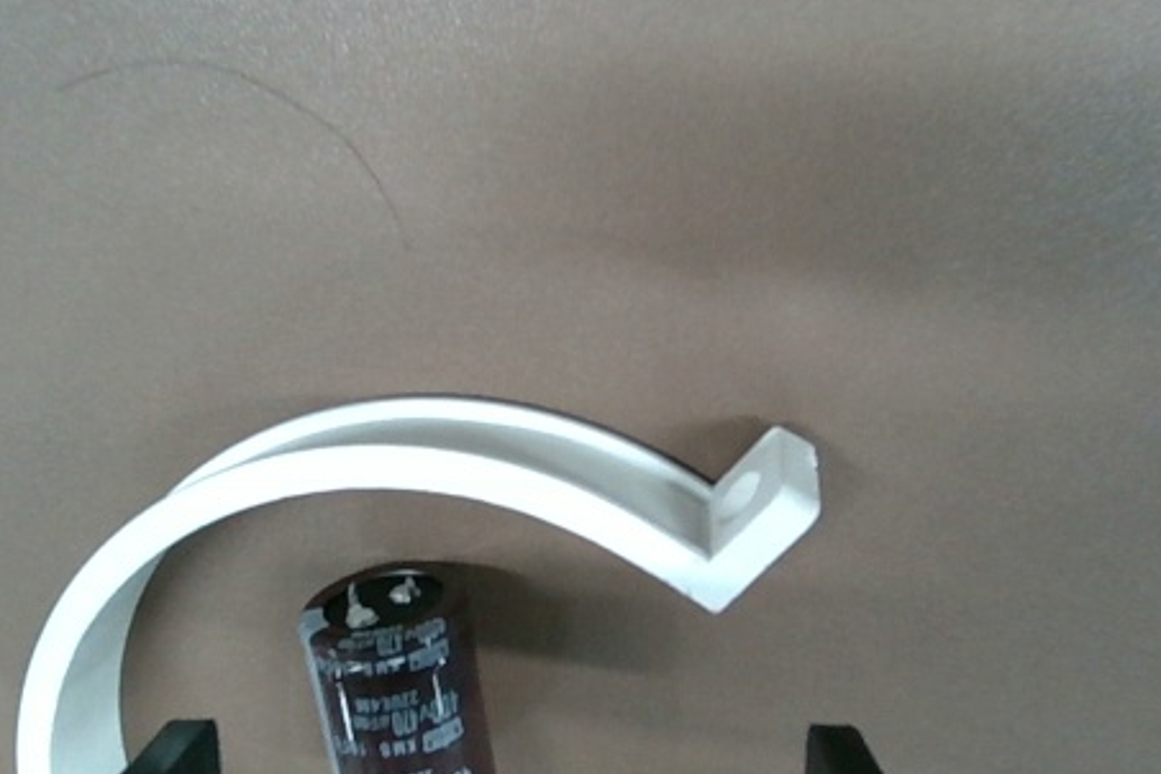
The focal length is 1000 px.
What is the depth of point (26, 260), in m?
0.178
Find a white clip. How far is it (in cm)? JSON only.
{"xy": [462, 460], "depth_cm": 15.7}
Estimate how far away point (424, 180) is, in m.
0.167
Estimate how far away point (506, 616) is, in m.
0.193
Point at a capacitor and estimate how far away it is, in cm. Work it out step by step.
Position in the image: (403, 711)
Edges: (323, 731), (481, 696)
Size in pixels = sqrt((481 - 323)^2 + (731 - 696)^2) = 162 px
True size: about 2.8 cm
Distance = focal length * true size / size in pixels = 1000 * 2.8 / 162 = 17.3 cm
